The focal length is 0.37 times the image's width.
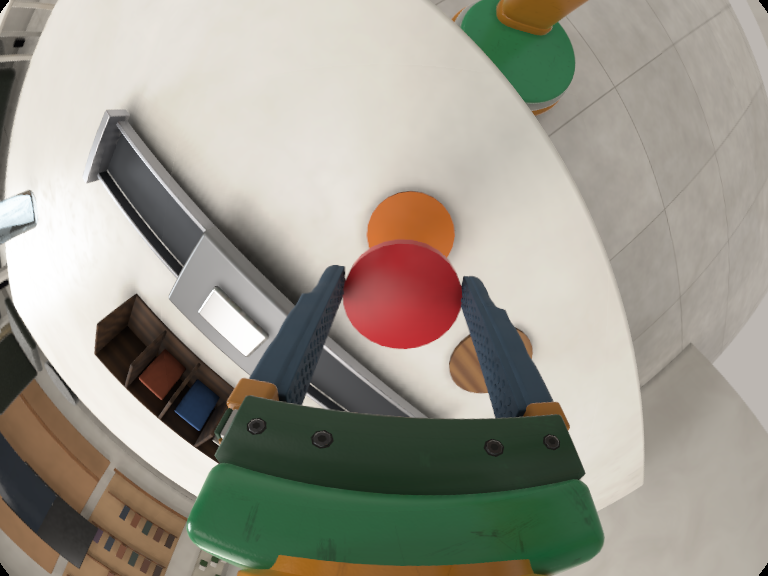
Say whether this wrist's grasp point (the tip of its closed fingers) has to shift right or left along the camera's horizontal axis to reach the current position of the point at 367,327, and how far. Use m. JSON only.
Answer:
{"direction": "left", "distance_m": 0.022}

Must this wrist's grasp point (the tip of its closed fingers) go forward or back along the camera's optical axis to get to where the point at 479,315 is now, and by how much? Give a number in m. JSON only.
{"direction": "back", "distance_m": 0.042}

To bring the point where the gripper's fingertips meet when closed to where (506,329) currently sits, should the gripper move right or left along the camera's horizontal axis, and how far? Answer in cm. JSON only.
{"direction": "right", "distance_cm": 4.0}

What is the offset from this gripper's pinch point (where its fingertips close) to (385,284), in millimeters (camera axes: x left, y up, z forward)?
(11, -1, -11)

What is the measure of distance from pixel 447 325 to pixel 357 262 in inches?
2.60

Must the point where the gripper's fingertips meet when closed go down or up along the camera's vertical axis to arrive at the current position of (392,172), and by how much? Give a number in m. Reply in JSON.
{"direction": "up", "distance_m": 0.093}

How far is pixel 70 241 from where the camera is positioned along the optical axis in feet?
0.88

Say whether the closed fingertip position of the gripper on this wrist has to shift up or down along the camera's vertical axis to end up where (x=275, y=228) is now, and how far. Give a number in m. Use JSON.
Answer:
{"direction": "up", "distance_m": 0.053}

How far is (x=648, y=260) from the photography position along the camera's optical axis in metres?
0.93

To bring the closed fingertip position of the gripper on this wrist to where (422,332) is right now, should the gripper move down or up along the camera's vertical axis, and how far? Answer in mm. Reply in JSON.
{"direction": "down", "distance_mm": 30}

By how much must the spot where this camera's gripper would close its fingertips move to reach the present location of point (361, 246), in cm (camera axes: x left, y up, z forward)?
(3.2, 3.5, 8.6)

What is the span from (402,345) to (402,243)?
66 millimetres

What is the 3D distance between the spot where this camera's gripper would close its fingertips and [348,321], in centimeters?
13.6

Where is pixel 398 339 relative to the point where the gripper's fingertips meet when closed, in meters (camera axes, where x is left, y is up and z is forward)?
(0.003, -0.035, 0.006)

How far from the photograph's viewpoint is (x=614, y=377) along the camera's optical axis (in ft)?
1.03

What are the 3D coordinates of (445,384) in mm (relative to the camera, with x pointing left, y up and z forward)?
(-74, -116, 323)

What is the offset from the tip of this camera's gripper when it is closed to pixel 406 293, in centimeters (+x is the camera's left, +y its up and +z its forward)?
(-0.1, -0.6, -1.0)

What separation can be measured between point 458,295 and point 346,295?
65 millimetres

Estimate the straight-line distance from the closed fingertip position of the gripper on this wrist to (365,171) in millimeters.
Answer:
113

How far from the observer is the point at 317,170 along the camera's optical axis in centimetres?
22.5
